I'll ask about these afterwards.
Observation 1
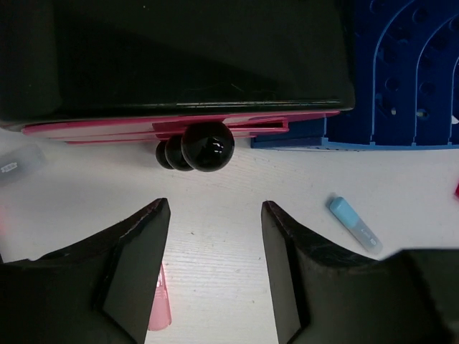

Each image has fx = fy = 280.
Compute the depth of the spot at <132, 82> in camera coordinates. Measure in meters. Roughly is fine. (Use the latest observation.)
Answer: 0.12
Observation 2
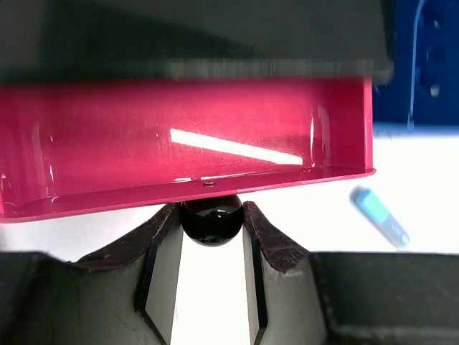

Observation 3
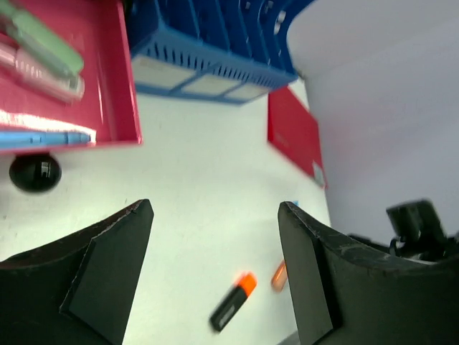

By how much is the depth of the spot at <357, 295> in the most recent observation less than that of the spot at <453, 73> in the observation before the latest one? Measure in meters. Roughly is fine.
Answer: 0.16
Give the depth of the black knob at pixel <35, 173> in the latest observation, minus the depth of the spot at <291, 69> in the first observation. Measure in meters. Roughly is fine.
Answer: 0.04
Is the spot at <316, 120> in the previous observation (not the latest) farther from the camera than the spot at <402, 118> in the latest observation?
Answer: no
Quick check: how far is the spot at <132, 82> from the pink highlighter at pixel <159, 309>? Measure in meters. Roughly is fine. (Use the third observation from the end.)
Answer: 0.26
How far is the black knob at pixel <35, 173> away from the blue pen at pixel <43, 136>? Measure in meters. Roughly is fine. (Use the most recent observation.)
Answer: 0.03
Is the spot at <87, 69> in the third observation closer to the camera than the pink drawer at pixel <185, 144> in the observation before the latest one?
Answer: no
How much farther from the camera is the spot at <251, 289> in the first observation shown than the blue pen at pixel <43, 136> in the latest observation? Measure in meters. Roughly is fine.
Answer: 0.16
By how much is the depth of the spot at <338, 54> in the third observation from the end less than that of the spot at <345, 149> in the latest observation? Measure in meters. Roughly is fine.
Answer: 0.73
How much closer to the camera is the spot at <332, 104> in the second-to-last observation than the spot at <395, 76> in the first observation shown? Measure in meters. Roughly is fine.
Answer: 0.12
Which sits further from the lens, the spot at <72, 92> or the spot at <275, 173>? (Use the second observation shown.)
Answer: spot at <275, 173>
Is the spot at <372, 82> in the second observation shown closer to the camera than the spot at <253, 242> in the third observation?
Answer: yes
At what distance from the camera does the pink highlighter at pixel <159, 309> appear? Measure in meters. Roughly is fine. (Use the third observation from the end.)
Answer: 0.30
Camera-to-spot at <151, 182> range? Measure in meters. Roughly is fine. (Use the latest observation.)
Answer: 0.36
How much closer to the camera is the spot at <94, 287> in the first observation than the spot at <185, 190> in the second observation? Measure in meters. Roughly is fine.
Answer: 0.07
